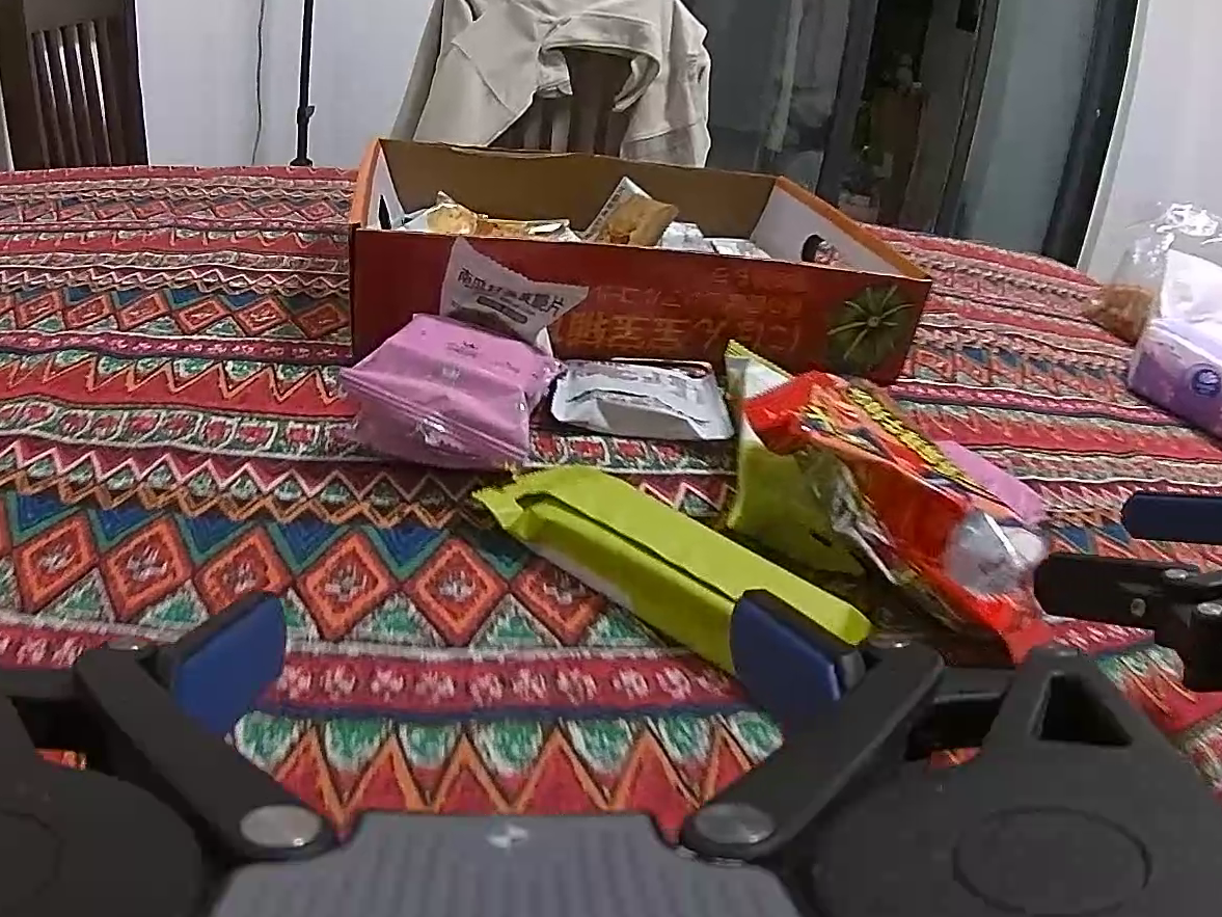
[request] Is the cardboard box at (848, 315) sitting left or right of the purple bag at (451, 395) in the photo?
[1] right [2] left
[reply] 1
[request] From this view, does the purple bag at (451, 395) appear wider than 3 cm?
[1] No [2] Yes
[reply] 2
